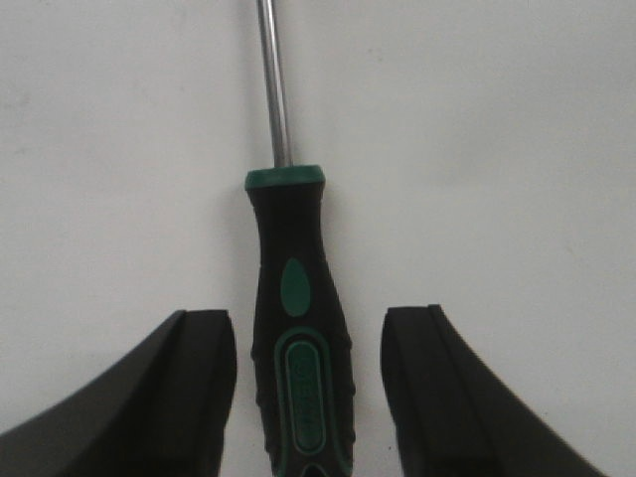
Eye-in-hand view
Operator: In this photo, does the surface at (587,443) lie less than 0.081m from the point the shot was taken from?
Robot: nope
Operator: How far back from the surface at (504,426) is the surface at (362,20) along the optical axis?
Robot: about 0.097m
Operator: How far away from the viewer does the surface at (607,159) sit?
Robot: about 0.177m
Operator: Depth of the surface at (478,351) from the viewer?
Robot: about 0.178m
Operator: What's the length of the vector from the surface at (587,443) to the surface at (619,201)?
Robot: about 0.093m
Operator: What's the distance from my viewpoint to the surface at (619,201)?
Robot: about 0.179m
